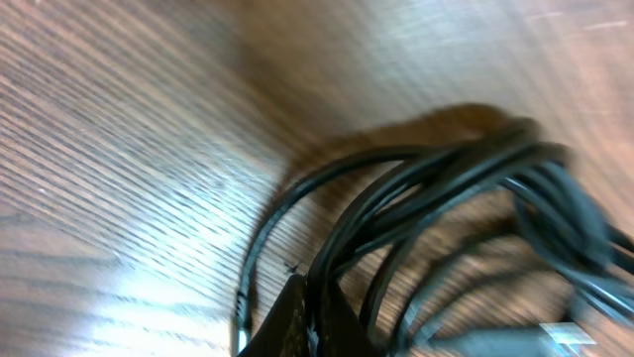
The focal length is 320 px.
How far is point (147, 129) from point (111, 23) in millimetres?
29

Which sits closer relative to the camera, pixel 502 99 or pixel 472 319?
pixel 502 99

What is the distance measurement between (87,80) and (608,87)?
0.517ft

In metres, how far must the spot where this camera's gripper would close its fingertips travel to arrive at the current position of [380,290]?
0.038

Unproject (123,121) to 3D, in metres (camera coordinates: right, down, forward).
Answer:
(-0.058, -0.017, 0.096)

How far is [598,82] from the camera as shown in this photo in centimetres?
10.0

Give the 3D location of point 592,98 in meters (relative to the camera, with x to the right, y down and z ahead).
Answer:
(0.088, -0.026, 0.102)

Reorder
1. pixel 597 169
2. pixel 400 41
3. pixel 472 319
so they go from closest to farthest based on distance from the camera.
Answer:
pixel 400 41 → pixel 597 169 → pixel 472 319

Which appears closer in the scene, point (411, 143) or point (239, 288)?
point (411, 143)

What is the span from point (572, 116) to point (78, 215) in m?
0.168

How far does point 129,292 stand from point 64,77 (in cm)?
8.1

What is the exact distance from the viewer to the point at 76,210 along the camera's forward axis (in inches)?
4.25

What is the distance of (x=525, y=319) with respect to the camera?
5.87 inches

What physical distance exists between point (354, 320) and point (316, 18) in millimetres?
76

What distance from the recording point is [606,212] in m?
0.122

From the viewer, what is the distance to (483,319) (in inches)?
5.77

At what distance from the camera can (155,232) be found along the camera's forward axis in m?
0.113

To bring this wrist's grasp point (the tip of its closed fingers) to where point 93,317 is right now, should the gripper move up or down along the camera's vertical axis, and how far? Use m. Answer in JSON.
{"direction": "down", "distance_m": 0.023}

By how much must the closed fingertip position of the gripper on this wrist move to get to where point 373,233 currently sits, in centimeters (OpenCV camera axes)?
(1.9, -1.6, 1.1)

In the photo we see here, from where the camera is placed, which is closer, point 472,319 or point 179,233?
point 179,233

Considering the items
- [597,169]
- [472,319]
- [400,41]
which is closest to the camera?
[400,41]

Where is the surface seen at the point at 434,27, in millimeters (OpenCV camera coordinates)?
(33, -43, 90)

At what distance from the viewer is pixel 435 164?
0.100m

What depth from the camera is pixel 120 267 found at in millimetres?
119

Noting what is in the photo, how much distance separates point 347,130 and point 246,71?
35 mm

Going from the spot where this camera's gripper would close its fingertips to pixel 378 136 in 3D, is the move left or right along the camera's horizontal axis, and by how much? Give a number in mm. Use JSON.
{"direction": "right", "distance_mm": 20}

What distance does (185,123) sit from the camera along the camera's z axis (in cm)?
9.7
